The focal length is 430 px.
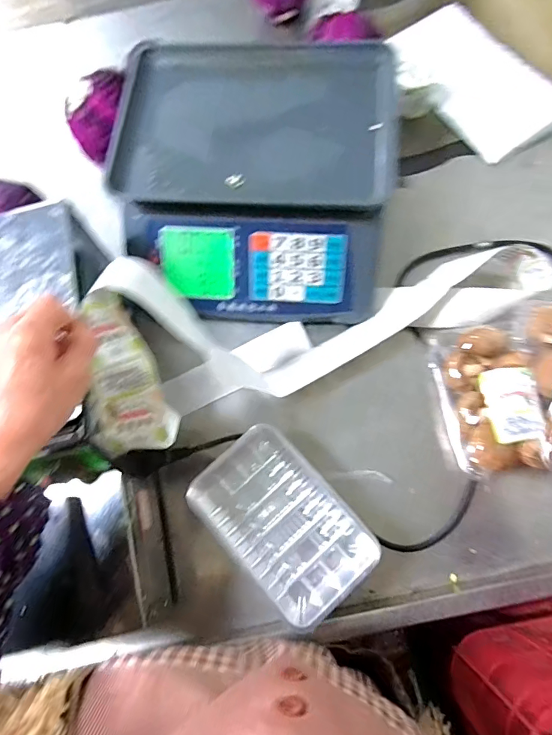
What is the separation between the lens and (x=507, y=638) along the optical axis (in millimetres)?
396

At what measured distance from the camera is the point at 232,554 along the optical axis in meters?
0.442

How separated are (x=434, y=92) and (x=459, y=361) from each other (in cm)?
43.9

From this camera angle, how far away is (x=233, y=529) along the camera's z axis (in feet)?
1.477

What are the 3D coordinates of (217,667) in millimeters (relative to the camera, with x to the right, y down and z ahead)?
(-35, 182, 263)

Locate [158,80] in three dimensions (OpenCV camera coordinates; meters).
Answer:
(-0.148, -0.363, 0.548)

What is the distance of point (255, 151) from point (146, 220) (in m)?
0.156

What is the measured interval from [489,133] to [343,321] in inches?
14.50

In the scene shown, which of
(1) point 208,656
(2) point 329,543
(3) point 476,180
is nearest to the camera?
(1) point 208,656

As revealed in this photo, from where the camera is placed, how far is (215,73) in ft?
1.834

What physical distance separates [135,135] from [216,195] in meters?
0.127

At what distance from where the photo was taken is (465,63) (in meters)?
0.658

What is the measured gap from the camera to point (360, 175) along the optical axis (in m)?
0.492

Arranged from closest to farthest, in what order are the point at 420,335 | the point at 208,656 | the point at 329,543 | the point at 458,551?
the point at 208,656, the point at 329,543, the point at 458,551, the point at 420,335

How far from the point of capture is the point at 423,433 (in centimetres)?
53.2

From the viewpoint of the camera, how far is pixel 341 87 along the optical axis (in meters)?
0.537

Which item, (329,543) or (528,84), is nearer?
(329,543)

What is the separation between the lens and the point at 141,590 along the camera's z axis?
0.409m

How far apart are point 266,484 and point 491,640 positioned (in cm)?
25.2

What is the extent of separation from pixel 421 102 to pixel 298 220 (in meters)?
0.327

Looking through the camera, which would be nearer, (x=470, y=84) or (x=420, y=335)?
(x=420, y=335)

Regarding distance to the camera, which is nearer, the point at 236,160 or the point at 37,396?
the point at 37,396

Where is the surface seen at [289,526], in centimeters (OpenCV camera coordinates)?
(1.4, 16.5, 45.3)
